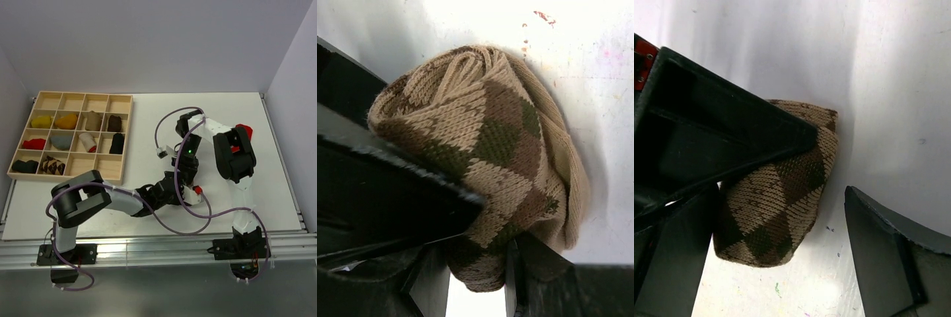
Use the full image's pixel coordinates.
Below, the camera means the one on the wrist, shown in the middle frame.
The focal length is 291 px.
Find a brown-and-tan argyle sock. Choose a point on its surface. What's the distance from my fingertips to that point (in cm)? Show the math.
Where the fingertips would meet: pixel (477, 211), depth ≈ 14.9 cm
Brown-and-tan argyle sock: pixel (489, 147), depth ≈ 8.8 cm
Ahead = object depth − fingertip depth = 8.8 − 14.9 = -6.1 cm
Right of the fingertips ≈ 0.6 cm
Down from the fingertips ≈ -2.7 cm
Distance = √(ahead² + right² + down²) = √((-6.1)² + 0.6² + (-2.7)²) = 6.7 cm
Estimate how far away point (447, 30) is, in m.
0.125
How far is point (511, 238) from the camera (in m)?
0.102
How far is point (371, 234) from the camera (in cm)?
7.7
